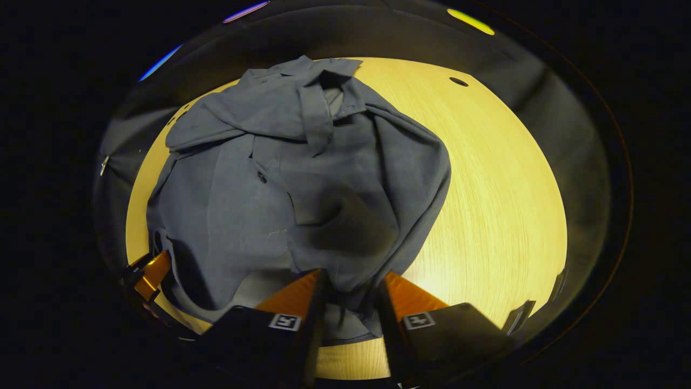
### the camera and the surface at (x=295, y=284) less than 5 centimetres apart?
nope

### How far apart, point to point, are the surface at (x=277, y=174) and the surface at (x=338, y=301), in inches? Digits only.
5.9

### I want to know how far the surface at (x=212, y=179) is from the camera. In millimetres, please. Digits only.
180

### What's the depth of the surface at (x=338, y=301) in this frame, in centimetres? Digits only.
11.7

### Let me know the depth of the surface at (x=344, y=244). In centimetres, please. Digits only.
13.4

